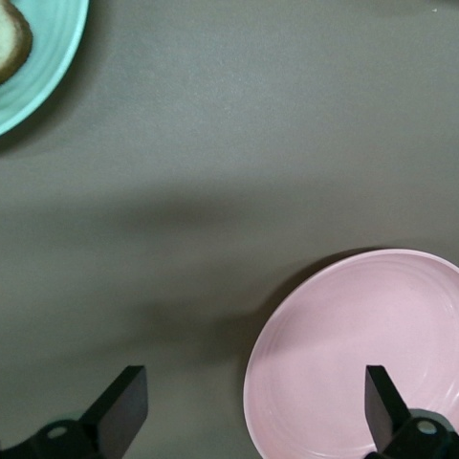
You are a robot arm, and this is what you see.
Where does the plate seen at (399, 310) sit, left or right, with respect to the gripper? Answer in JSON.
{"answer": "right"}
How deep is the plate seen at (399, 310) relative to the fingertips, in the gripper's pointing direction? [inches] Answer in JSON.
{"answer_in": 4.6}
